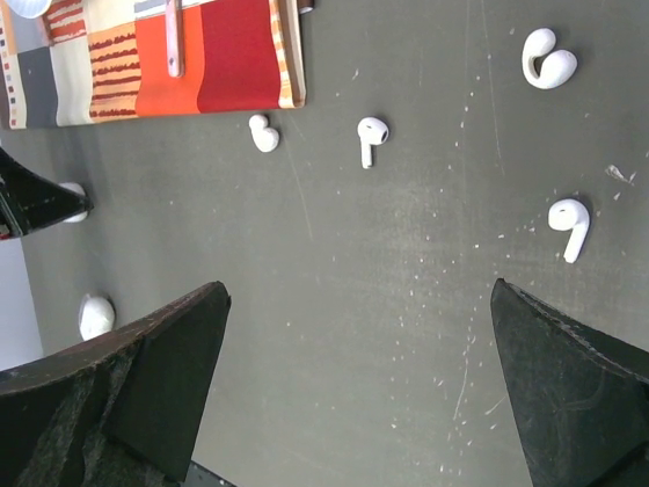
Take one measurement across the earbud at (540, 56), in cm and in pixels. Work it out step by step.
True span ≈ 2.7 cm
Endpoints: (526, 41), (563, 82)
Span in the image = sqrt((563 - 526)^2 + (82 - 41)^2) = 55 px
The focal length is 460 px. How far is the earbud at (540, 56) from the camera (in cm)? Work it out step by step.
Distance = focal length * true span / span in the image = 460 * 2.7 / 55 = 22.6 cm
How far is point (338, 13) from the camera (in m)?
0.283
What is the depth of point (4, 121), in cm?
61.4
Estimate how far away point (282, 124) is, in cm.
32.7
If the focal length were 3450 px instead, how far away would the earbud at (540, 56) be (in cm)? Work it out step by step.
Distance = focal length * true span / span in the image = 3450 * 2.7 / 55 = 169.4 cm
